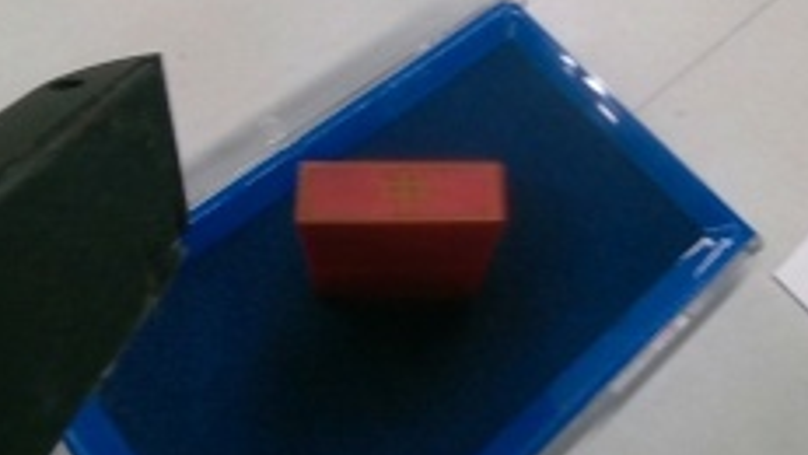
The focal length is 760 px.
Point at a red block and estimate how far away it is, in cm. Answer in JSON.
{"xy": [400, 222], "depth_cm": 12.3}
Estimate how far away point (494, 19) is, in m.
0.18
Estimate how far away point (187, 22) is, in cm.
19.6
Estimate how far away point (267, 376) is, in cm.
14.6
